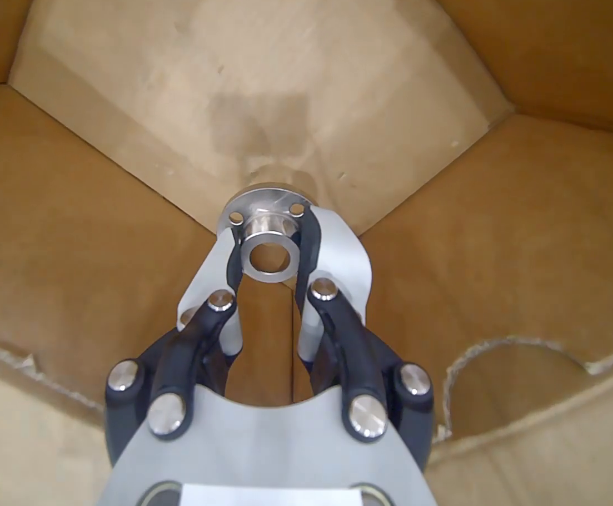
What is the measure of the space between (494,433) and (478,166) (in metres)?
0.146

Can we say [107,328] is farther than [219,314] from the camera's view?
Yes

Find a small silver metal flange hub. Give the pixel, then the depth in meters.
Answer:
[266,238], 0.122 meters

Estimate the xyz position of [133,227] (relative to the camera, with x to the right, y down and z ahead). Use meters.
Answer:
(-0.117, -0.017, 0.166)

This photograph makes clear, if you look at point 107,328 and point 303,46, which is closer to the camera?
point 107,328

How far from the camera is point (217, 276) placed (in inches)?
3.92

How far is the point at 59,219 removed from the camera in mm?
130

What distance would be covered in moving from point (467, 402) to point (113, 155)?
0.859ft

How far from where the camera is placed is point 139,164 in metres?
0.188

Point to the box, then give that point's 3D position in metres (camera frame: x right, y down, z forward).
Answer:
(71, 199), at (-0.144, -0.032, 0.142)

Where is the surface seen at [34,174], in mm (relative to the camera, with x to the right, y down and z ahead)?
(-162, -46, 132)

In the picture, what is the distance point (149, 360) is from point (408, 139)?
194 mm

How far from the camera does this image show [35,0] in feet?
0.403

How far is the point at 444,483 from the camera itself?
10.6 centimetres

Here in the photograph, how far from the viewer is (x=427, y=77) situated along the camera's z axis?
16.2cm

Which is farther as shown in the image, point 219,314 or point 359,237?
point 359,237

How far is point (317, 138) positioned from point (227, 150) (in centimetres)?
6.6

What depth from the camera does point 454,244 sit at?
0.508 feet

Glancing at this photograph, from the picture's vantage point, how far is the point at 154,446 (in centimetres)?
5.2
